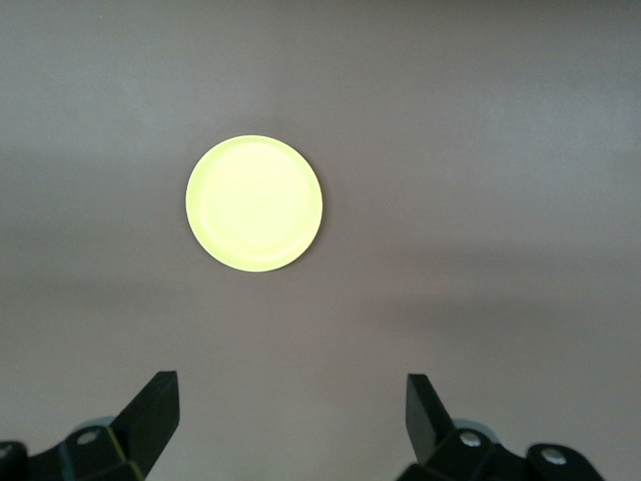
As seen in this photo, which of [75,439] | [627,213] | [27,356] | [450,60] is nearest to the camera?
[75,439]

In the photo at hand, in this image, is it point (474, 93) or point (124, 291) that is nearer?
point (474, 93)

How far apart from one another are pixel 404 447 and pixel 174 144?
1.864ft

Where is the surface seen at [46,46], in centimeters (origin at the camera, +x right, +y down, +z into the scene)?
(-36.3, -25.7, 50.5)

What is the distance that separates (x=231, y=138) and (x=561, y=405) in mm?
626

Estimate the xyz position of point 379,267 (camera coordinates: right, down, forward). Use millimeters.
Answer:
(80, 36, 554)

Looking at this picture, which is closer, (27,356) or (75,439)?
(75,439)

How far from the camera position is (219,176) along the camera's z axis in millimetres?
529

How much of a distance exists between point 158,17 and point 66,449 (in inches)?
21.45

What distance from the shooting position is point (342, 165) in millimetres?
530

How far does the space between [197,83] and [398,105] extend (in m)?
0.268

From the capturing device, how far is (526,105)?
0.512 meters

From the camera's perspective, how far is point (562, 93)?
50.9 cm

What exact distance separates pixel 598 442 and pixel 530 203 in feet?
1.293

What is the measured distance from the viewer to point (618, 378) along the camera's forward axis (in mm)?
579

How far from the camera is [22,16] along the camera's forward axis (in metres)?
0.499

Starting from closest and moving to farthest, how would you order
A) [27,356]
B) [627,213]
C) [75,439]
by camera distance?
1. [75,439]
2. [627,213]
3. [27,356]

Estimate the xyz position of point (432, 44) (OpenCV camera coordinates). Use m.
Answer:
(0.142, -0.257, 0.500)

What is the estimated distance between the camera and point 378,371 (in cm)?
58.3

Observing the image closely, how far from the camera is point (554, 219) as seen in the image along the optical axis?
1.769 feet

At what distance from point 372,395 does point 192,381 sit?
275mm

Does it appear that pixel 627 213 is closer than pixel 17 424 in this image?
Yes

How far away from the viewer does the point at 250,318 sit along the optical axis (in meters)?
0.570
